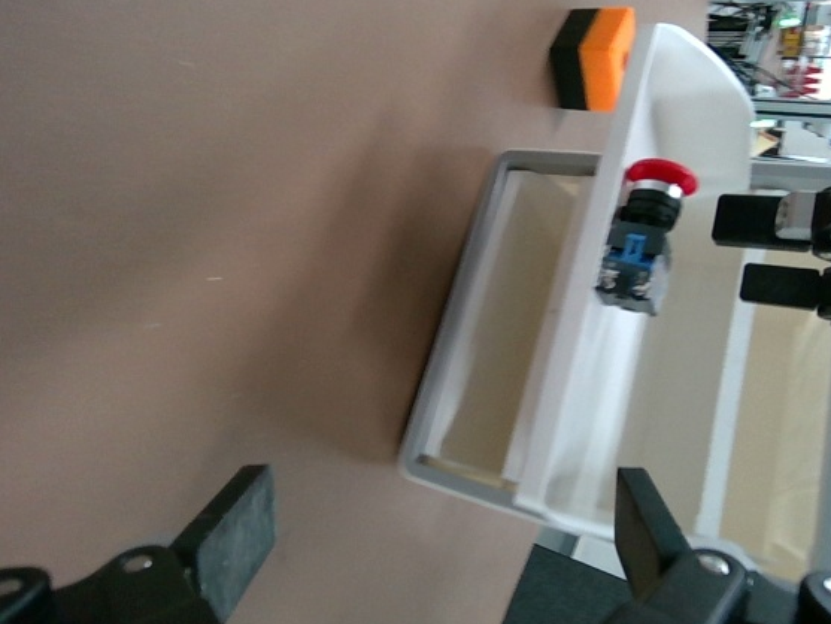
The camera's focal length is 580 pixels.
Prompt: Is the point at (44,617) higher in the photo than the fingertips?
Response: No.

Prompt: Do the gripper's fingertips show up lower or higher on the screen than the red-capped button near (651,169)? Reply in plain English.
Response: In the camera image, the gripper's fingertips appear lower than the red-capped button near (651,169).

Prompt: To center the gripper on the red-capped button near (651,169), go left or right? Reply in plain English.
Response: The red-capped button near (651,169) is positioned to the gripper's right.

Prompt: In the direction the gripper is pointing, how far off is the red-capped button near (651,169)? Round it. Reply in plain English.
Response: The along-axis distance from the fingertips to the red-capped button near (651,169) works out to 7 in.

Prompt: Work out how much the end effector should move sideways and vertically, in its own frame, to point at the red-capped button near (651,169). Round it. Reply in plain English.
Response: The in-plane displacement from the gripper axis to the red-capped button near (651,169) amounts to 4 in right and 4 in up.

